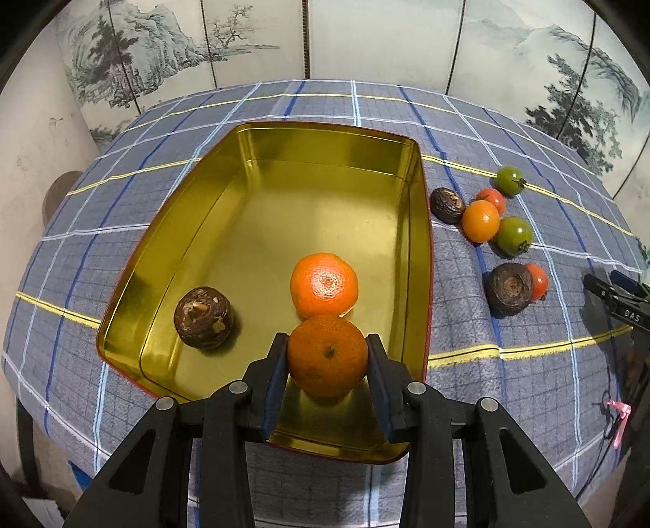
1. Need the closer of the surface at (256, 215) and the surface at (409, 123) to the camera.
the surface at (256, 215)
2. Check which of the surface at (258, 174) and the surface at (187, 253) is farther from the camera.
the surface at (258, 174)
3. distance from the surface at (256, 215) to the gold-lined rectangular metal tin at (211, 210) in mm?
46 millimeters
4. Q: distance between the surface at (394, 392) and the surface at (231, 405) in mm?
54 millimeters
